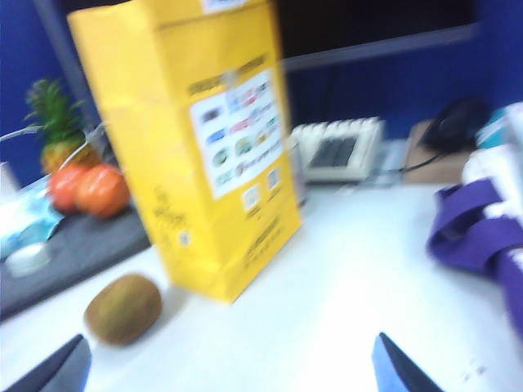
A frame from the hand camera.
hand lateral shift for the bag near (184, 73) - left 5.8 cm
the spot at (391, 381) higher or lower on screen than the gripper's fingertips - lower
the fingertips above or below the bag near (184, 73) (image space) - below
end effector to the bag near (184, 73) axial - 22.7 cm
